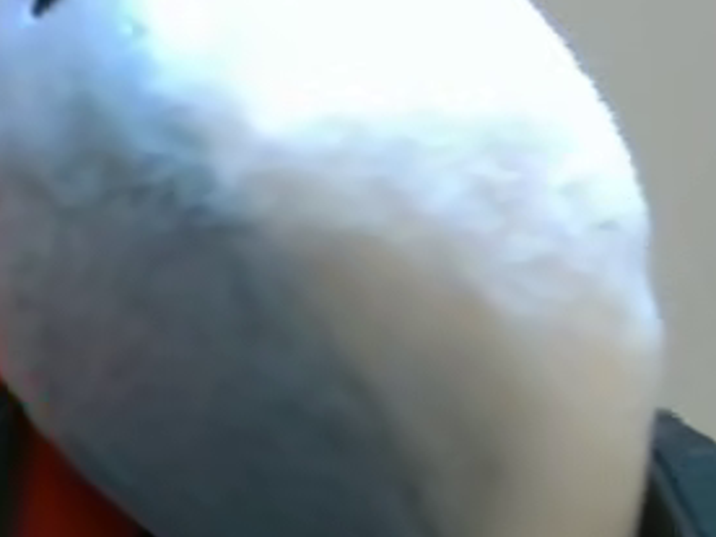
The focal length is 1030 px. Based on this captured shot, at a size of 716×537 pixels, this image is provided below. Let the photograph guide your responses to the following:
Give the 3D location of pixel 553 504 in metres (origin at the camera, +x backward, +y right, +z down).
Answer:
(-0.095, 0.018, 0.022)

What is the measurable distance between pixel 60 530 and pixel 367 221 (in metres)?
0.07

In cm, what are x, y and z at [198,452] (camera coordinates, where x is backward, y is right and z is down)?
(-9.3, -1.5, 1.7)

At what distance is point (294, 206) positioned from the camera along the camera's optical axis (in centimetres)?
8.3

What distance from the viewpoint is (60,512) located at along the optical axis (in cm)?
12.6

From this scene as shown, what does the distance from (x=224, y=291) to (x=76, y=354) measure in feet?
0.06

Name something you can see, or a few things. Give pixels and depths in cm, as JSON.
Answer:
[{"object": "white furry toy", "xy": [291, 255], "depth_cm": 8.3}]

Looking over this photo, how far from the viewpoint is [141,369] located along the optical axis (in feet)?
0.30

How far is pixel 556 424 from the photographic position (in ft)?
0.30

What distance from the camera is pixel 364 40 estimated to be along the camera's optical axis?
3.57 inches

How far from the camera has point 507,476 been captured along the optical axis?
92 mm

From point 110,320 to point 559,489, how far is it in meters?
0.04

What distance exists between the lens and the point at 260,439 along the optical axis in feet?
0.30

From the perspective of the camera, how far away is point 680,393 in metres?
0.19
